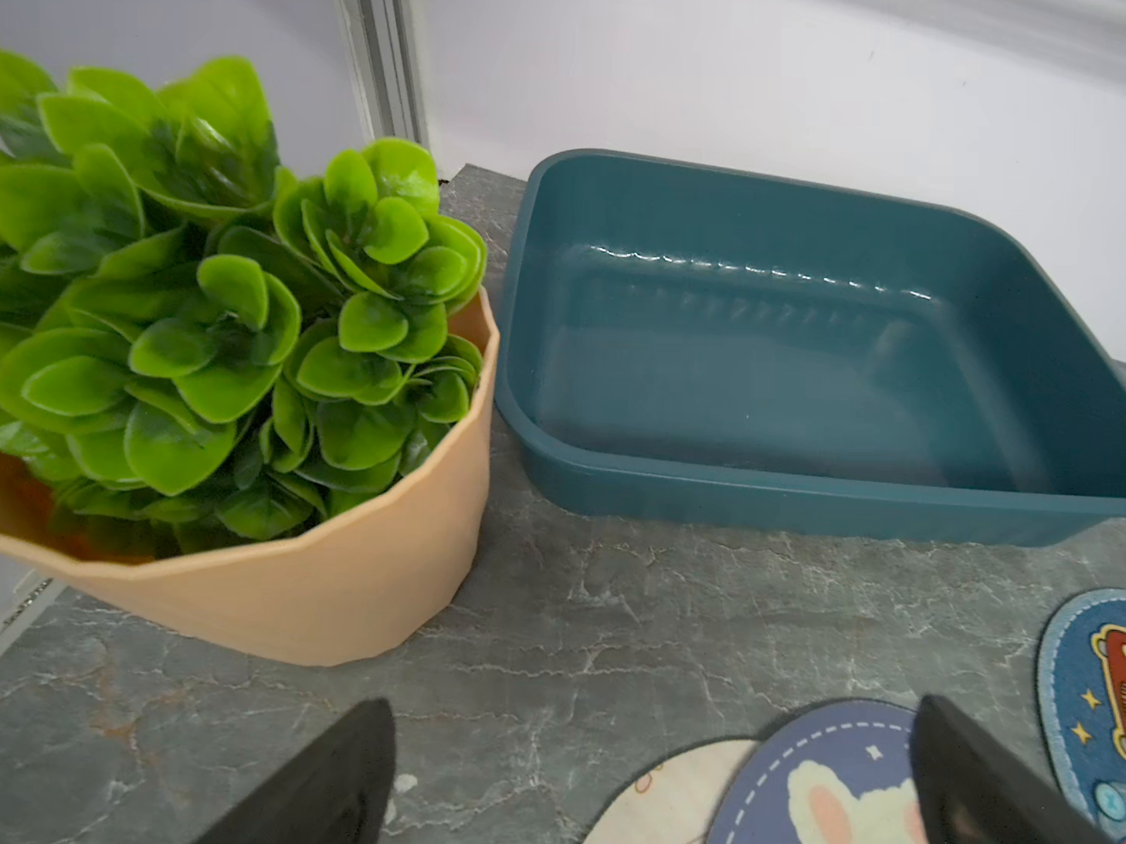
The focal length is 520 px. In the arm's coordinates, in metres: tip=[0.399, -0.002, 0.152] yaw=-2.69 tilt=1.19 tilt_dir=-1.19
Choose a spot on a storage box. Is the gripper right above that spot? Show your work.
Storage box: pixel (734, 258)
Where the gripper would land: (573, 826)
Offset right in the image ≈ 0.094 m
Offset up in the image ≈ 0.329 m
Image right, in the arm's axes = (cos(yaw), sin(yaw)) = (cos(-2.69), sin(-2.69)) = (-0.900, -0.436)
Image up, in the arm's axes = (-sin(yaw), cos(yaw)) = (0.436, -0.900)
Move = offset right * image right + offset up * image up = 0.094 * (-0.900, -0.436) + 0.329 * (0.436, -0.900) = (0.059, -0.337) m
Goal = tip + move = (0.399, -0.002) + (0.059, -0.337) = (0.458, -0.339) m
Distance to move = sqrt(0.059^2 + (-0.337)^2) = 0.342 m
Lined up (within 0.02 m)? 0.342 >= 0.02, so no
